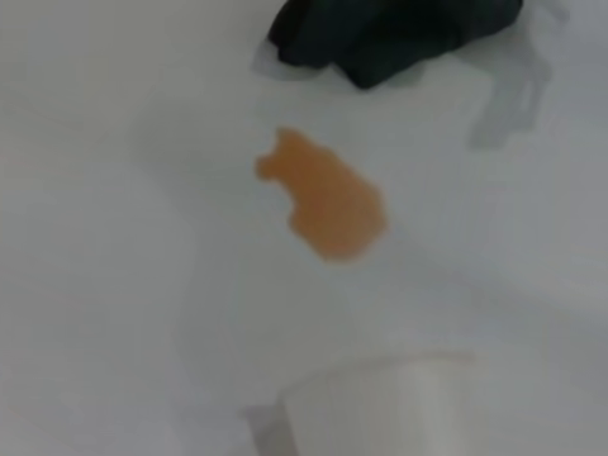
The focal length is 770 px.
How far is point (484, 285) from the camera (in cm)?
35.2
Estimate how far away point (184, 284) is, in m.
0.337
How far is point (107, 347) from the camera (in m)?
0.320
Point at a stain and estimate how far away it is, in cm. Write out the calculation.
Location: (340, 214)
Opposite edges: (272, 152), (371, 243)
Size in the image = √((371 - 272)² + (243 - 152)²) = 134 px
True size ≈ 6.6 cm
Distance = focal length × true size / size in the image = 770 × 6.6 / 134 = 37.9 cm
